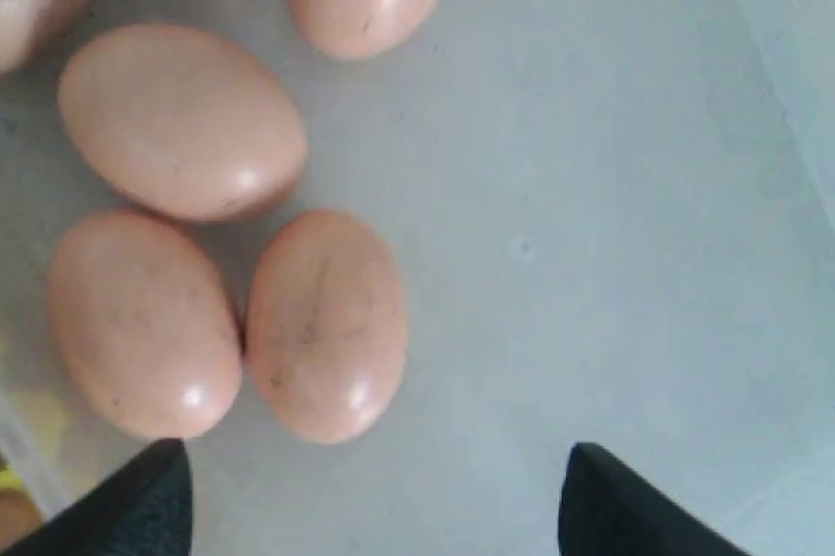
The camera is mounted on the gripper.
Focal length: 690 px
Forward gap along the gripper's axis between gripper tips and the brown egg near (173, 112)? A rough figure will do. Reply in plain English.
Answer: About 0.05 m along the axis.
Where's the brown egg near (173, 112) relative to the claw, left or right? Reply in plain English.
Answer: The answer is left.
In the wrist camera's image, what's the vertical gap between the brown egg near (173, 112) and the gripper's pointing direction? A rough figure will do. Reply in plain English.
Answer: That's 0.06 m up, gripper frame.
